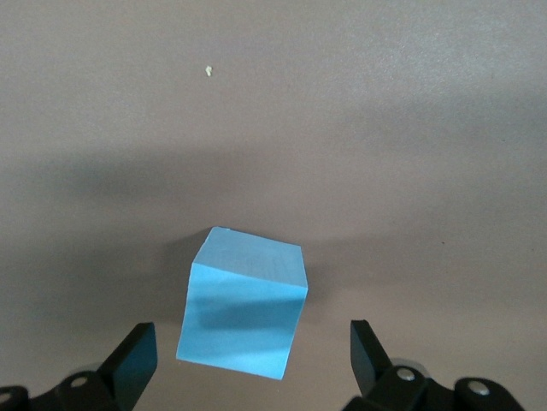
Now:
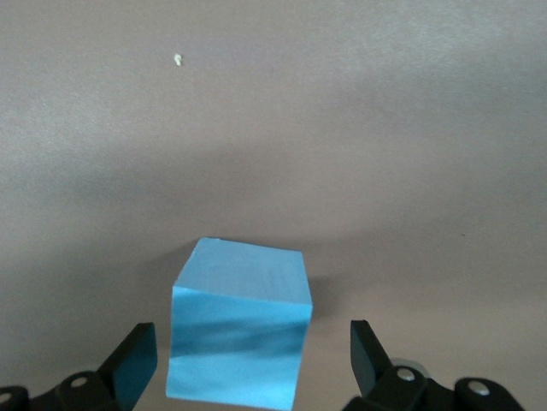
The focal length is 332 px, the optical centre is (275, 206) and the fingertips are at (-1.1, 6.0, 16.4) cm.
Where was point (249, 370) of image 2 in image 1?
[249, 340]
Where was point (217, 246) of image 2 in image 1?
[228, 234]
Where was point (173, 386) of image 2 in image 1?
[183, 350]
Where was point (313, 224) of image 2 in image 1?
[312, 223]
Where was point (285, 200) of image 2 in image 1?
[289, 200]
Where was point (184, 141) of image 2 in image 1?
[206, 141]
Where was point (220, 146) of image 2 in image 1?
[237, 148]
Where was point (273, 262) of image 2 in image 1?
[275, 252]
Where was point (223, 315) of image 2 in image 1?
[232, 291]
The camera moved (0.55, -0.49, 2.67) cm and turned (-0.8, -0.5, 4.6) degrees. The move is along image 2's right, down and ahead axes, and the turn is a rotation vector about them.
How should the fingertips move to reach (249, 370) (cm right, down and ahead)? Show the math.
Match in image 1: (249, 340)
Lens distortion: small
With the camera's turn undone = (249, 340) rotated by (0.8, 0.5, -4.6) degrees = (263, 336)
Parallax in y = 336 − 370 = -34 px
Pixels from centre = 336 − 206 = 130 px
Depth = (focal length × move down − pixels from centre × move ahead) ÷ parallax = (332 × (-0.49) − 130 × 2.67) ÷ (-34) = (-162.68 − 347.1) ÷ (-34) = -509.78 ÷ (-34) = 15.0 cm
Right of the camera = (x − centre x) × depth ÷ focal length = (249 − 275) × 15.0 ÷ 332 = -1.2 cm
Down from the camera = (y − centre y) × depth ÷ focal length = (370 − 206) × 15.0 ÷ 332 = 7.4 cm
Offset = (right, down, depth) − fingertips = (-1.2, 7.4, 15.0) − (-1.1, 6.0, 16.4) = (-0.1, 1.4, -1.4) cm
Between the fingers? maybe
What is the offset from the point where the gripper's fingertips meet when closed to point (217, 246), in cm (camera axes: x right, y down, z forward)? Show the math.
Match in image 1: (228, 234)
Lens distortion: small
With the camera's turn undone = (228, 234) rotated by (0.8, 0.5, -4.6) degrees = (233, 233)
Parallax in x = 233 − 217 = 16 px
Pixels from centre = 233 − 275 = -42 px
Depth = (focal length × move right − pixels from centre × move ahead) ÷ parallax = (332 × 0.55 − (-42) × 2.67) ÷ 16 = (182.6 − (-112.14)) ÷ 16 = 294.74 ÷ 16 = 18.4 cm
Right of the camera = (x − centre x) × depth ÷ focal length = (217 − 275) × 18.4 ÷ 332 = -3.2 cm
Down from the camera = (y − centre y) × depth ÷ focal length = (246 − 206) × 18.4 ÷ 332 = 2.2 cm
Offset = (right, down, depth) − fingertips = (-3.2, 2.2, 18.4) − (-1.1, 6.0, 16.4) = (-2.1, -3.8, 2.0) cm
Between the fingers? no
